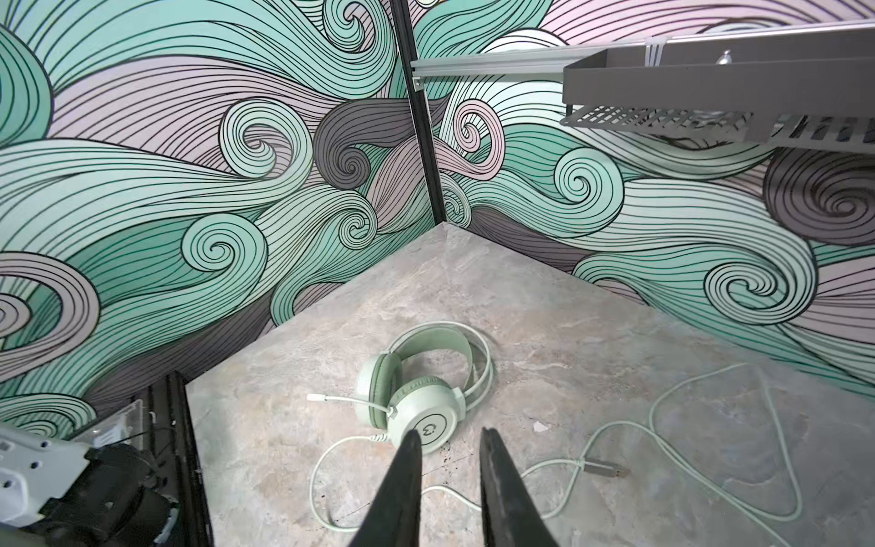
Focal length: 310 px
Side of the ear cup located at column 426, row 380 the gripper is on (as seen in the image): right
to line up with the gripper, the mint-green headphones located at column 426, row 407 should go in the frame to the right.
